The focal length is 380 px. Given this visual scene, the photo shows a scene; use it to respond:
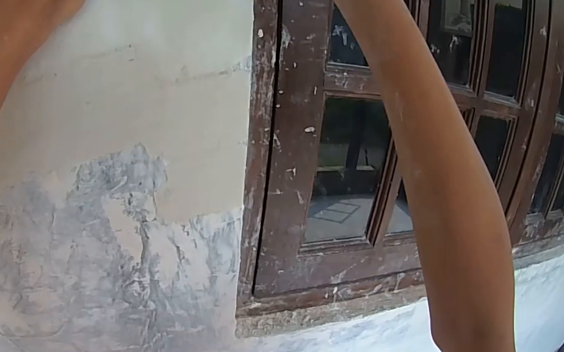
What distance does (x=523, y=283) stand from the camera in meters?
0.758

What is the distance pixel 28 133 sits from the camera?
25.3 centimetres

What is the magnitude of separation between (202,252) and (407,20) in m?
0.285

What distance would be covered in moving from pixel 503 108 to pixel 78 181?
0.585 meters

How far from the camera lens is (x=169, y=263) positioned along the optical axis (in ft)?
1.173

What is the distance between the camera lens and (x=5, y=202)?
0.264 m

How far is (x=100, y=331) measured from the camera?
1.181 feet

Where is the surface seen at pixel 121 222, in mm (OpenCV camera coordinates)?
(-146, 41, 319)

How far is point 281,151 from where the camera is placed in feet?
1.286

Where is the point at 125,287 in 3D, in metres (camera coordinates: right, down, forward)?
(-0.159, 0.114, 0.348)

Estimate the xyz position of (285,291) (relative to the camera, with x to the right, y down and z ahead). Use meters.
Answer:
(0.009, 0.152, 0.484)

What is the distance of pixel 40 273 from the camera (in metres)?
0.304

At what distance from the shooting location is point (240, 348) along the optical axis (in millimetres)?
450

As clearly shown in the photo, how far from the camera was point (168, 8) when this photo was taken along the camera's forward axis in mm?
262
